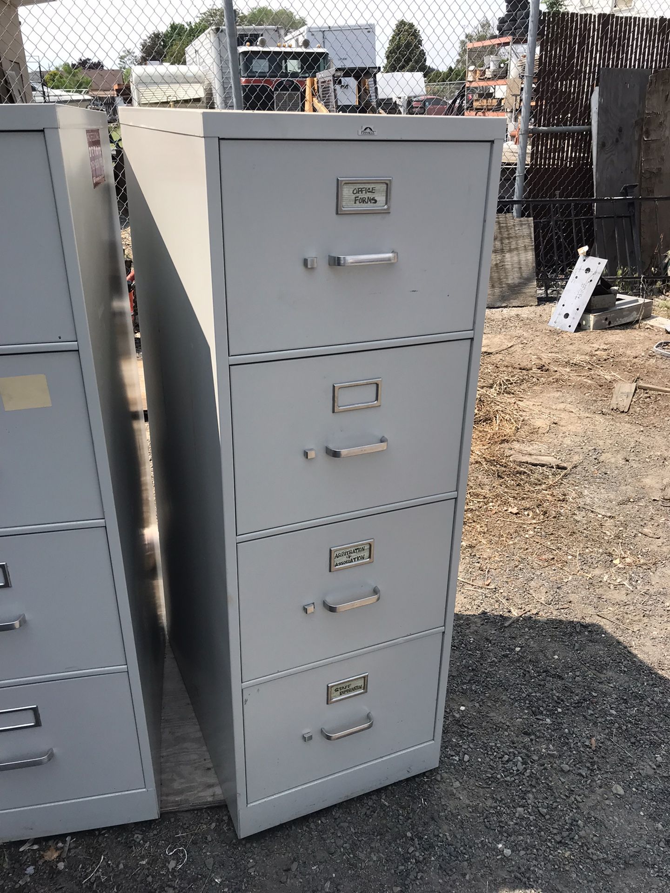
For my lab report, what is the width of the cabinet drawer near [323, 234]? about 39 cm
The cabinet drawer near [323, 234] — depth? about 140 cm
